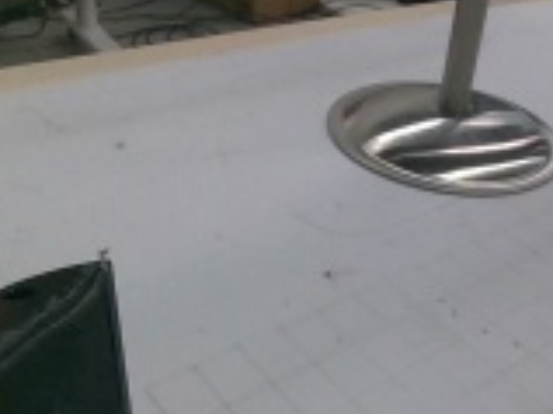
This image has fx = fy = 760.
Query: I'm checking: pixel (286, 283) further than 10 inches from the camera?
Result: Yes
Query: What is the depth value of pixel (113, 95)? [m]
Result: 0.494 meters
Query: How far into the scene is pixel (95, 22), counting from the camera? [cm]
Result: 213.8 centimeters
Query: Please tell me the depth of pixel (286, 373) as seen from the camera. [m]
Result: 0.291 meters
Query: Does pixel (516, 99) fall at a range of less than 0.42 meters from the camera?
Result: No
